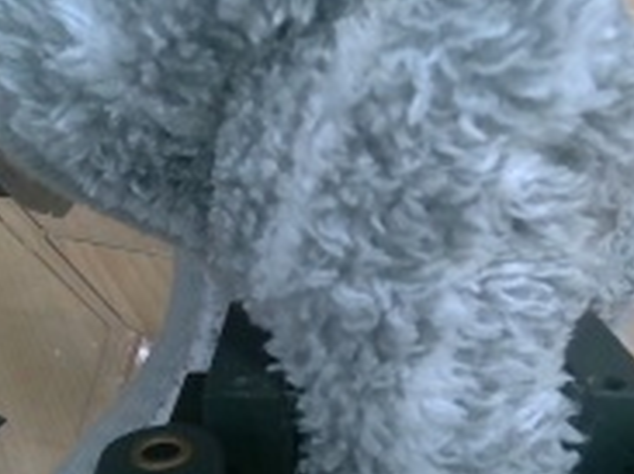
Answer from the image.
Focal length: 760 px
[INFO] the surface at column 299, row 122 depth (from camera) (meters): 0.077
[INFO] distance the surface at column 265, row 409 to the surface at column 330, row 250 (meters): 0.018
[INFO] depth of the surface at column 265, row 409 (meters): 0.076
[INFO] estimated depth of the surface at column 330, row 250 (meters): 0.075
[INFO] further back: the surface at column 116, row 278 or the surface at column 601, row 105: surface at column 116, row 278
[INFO] range to the surface at column 358, row 361 (meters): 0.074
[INFO] the surface at column 403, row 288 z distance from camera (meters): 0.073
